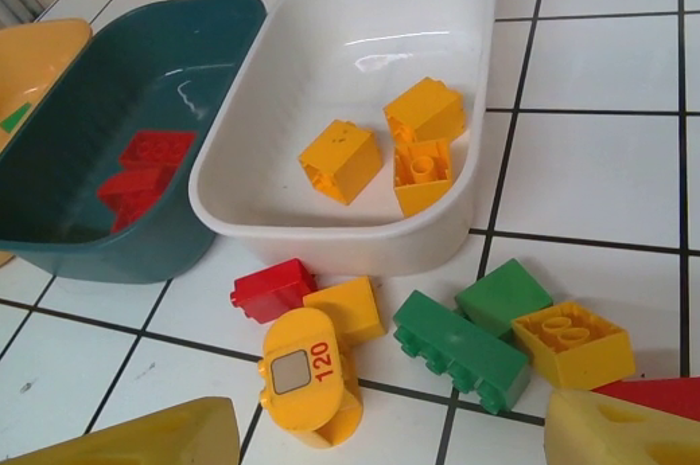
To move the view from the long green brick at pixel column 461, row 350 over to the yellow brick at pixel column 572, row 343, should the camera pan left or right?
(a) left
(b) right
-> (b)
A point further along the ray from the yellow brick at pixel column 572, row 343 past the red brick at pixel column 273, row 289 lies on which side of the red brick at pixel column 273, row 289, left or right?
(a) left
(b) right
-> (a)
From the camera's view, which side of the long green brick at pixel column 461, row 350 should you push, left or right, to slide it away from the red brick at pixel column 273, row 289?
(a) right
(b) left
-> (b)
